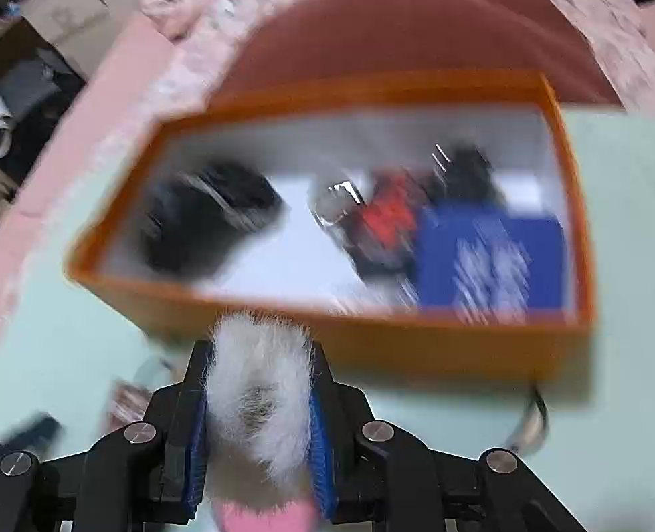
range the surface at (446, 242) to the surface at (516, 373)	7 cm
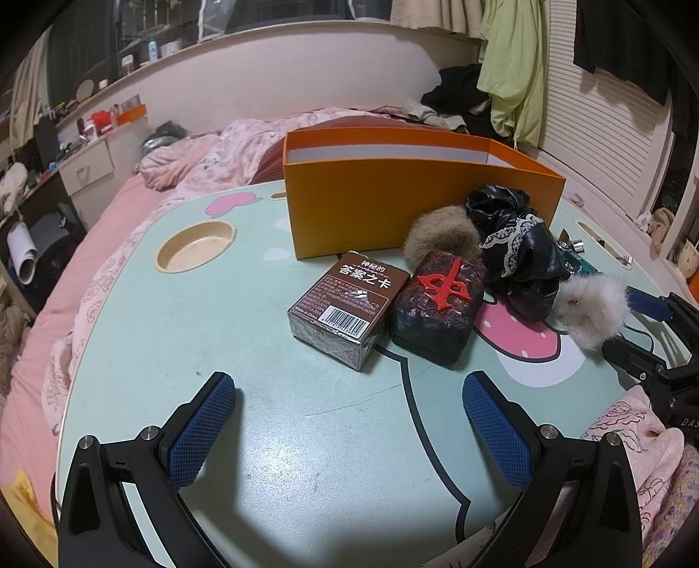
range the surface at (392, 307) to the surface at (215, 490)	11 cm
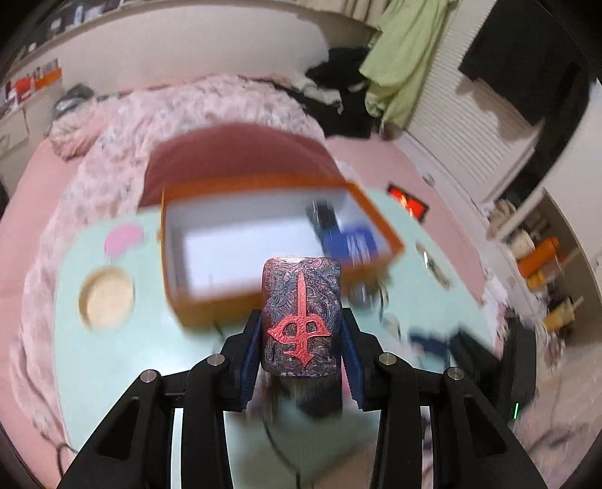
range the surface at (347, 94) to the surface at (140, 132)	104 cm
